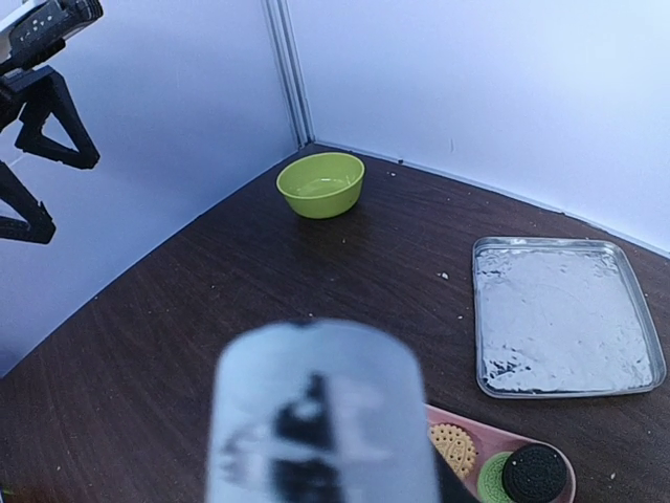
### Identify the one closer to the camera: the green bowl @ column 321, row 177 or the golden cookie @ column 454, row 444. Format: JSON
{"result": "golden cookie"}

